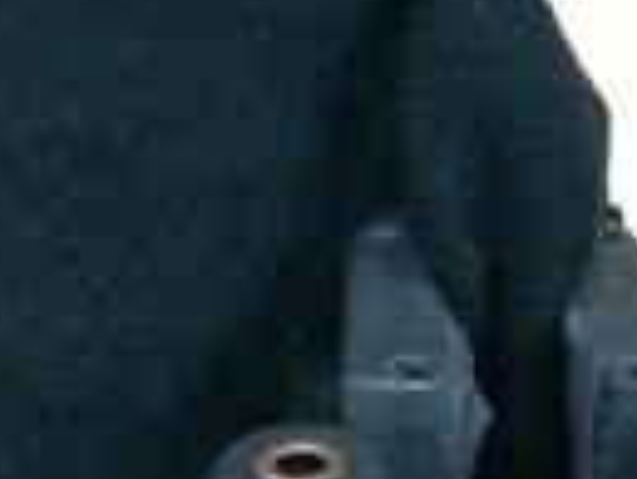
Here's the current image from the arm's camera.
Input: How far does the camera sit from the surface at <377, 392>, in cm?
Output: 7.4 cm
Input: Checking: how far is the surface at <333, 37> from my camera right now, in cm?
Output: 8.8 cm
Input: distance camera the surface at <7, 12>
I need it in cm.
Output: 7.8 cm
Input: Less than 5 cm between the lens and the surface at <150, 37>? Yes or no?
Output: No
